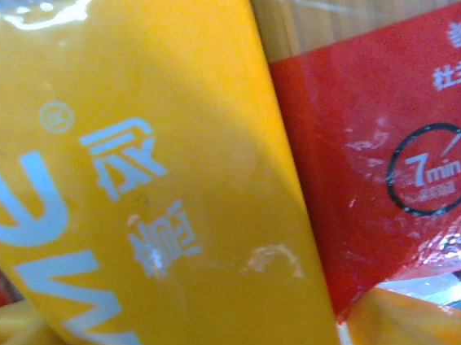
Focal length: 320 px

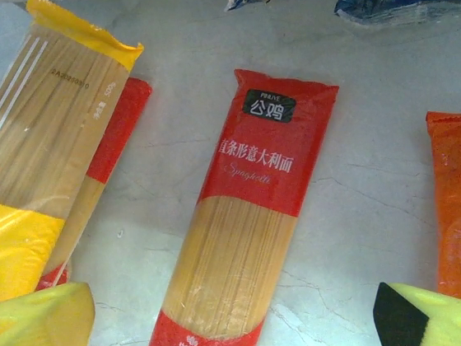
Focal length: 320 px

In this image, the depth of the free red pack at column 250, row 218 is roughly 9.6 in.
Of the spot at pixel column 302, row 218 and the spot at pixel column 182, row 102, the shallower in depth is the spot at pixel column 302, row 218.
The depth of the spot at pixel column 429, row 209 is 9.0 in.
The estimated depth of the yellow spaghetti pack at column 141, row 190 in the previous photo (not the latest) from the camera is 2.1 in.
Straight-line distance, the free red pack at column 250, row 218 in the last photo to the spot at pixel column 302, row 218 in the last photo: 1.8 in.
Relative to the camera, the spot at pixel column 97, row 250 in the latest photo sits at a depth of 12.7 in.
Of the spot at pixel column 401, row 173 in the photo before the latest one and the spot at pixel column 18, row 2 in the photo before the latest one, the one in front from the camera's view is the spot at pixel column 18, row 2 in the photo before the latest one.
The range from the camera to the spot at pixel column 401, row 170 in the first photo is 2.8 in.
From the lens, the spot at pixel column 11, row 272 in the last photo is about 8.9 in away.
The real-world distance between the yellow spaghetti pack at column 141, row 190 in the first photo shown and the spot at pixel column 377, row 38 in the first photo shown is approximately 2.1 in.
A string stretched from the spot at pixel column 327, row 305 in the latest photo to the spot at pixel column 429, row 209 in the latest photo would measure 4.0 in.
